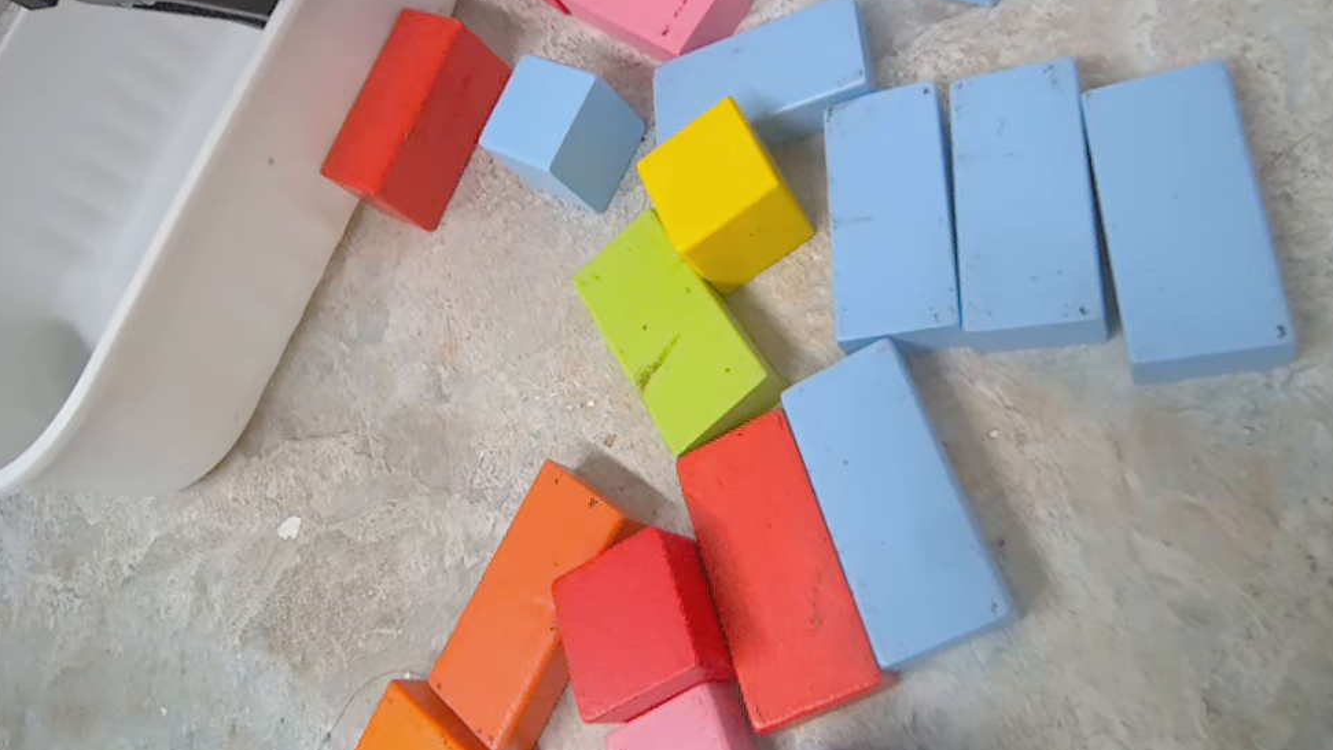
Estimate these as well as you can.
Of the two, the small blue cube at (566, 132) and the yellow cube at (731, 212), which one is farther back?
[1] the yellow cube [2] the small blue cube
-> [2] the small blue cube
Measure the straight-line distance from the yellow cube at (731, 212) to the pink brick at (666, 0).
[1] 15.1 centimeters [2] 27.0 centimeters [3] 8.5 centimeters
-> [3] 8.5 centimeters
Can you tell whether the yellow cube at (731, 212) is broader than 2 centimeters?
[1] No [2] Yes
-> [2] Yes
